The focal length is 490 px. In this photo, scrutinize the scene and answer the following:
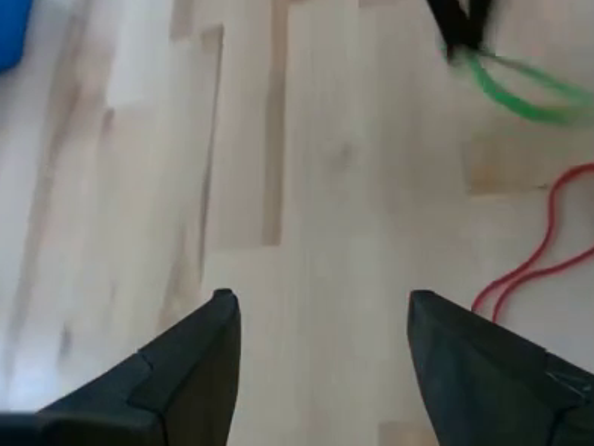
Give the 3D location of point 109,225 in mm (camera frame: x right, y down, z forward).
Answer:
(-110, 1, 285)

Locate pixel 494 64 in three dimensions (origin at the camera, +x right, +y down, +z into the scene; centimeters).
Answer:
(9.4, -7.5, 23.6)

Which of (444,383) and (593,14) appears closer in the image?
(444,383)

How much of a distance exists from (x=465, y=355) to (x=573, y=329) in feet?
0.426

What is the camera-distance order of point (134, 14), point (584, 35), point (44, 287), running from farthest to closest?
point (134, 14) > point (44, 287) > point (584, 35)

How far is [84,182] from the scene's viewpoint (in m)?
0.306

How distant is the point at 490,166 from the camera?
218mm

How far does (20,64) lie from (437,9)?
0.345 metres

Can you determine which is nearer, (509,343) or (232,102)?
(509,343)

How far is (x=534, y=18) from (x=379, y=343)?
0.559 ft

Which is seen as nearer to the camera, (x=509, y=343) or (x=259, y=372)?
(x=509, y=343)

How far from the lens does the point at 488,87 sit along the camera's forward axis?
0.232 m

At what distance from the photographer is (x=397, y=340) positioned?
8.06 inches

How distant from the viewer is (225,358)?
8.6 cm

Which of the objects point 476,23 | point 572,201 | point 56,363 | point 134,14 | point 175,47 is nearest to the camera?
point 476,23

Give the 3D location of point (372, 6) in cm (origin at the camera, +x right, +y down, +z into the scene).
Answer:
(4.2, -12.1, 27.6)

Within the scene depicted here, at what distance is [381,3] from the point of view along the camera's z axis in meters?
0.274

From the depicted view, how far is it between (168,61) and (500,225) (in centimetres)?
23.0

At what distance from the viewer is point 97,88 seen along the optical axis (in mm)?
336

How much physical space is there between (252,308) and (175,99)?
148 millimetres

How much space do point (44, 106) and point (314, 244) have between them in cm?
24.4

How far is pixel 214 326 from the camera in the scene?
8.5 cm

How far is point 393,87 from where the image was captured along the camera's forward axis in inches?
9.89
